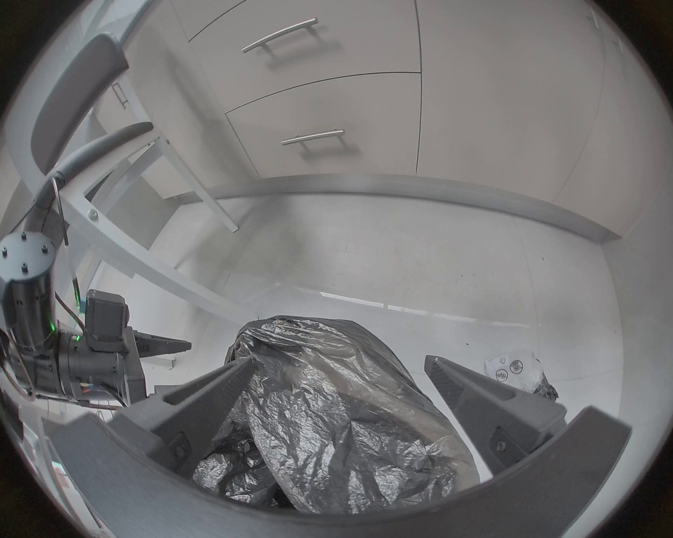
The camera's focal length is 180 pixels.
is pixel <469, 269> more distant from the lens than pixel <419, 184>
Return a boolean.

False

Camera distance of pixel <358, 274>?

40.9 centimetres

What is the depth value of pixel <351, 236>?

46.9 centimetres

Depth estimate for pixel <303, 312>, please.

38.8 centimetres

